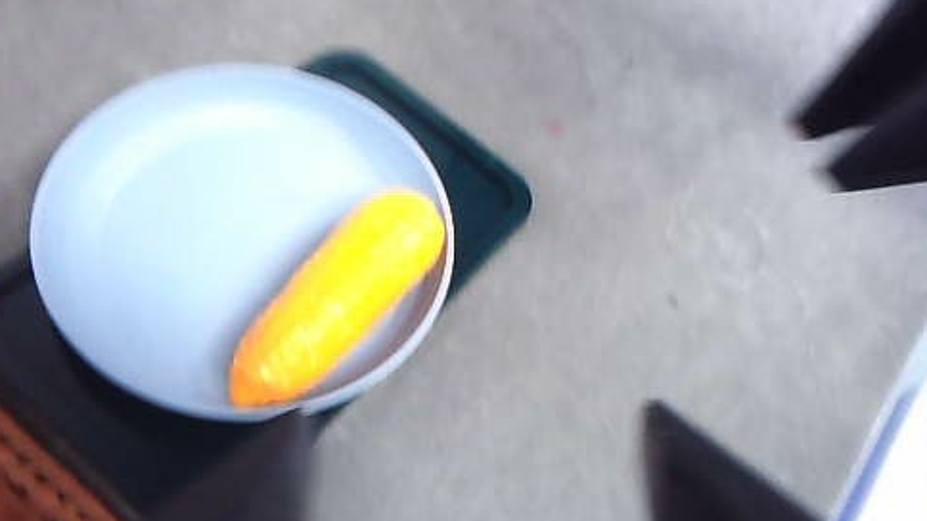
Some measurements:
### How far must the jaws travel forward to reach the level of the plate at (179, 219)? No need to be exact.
Still 323 mm.

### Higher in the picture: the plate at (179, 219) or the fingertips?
The plate at (179, 219) is higher in the picture.

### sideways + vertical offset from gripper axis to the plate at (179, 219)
Go 158 mm to the left and 89 mm down.

